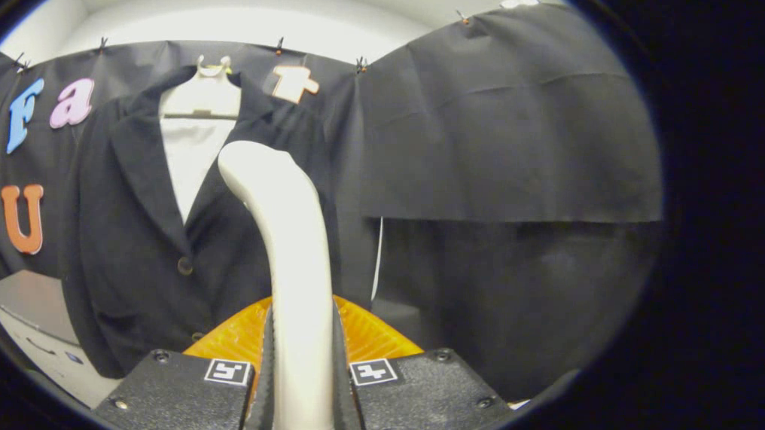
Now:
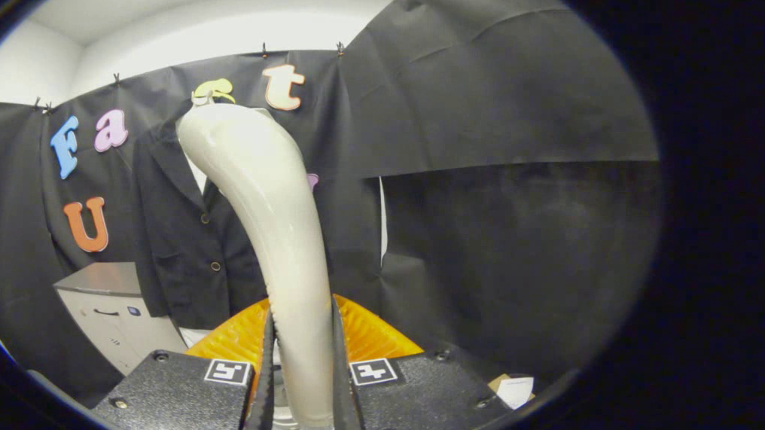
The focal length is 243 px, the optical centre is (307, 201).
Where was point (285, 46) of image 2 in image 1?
[303, 48]
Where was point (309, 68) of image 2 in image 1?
[325, 77]
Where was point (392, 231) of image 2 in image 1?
[383, 277]
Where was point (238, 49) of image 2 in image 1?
[250, 38]
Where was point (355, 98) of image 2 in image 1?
[373, 121]
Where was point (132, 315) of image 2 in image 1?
[69, 359]
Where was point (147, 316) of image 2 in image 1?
[88, 372]
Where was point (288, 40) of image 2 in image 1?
[307, 42]
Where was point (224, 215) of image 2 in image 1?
[213, 254]
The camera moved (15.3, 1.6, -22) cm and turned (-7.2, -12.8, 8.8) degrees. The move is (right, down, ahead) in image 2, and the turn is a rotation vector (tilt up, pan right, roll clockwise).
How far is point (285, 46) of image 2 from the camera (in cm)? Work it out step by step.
Match in image 1: (303, 48)
Lens distortion: too large to triangulate
Estimated depth ≈ 106.3 cm
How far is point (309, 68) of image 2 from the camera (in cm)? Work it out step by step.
Match in image 1: (325, 77)
Lens distortion: too large to triangulate
Estimated depth ≈ 109.2 cm
